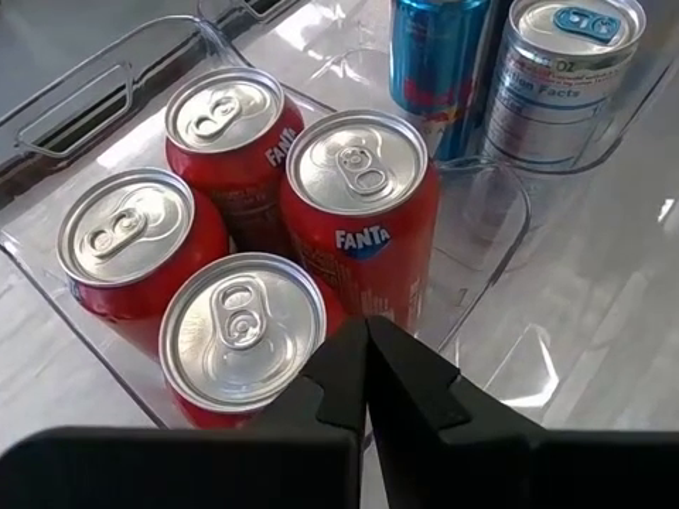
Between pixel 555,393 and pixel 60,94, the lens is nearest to pixel 555,393.
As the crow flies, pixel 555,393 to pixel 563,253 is 9.1 cm.
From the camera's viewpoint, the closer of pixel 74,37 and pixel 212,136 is pixel 212,136.
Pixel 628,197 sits 31.1 cm from the camera.
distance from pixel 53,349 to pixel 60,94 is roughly 24.1 cm
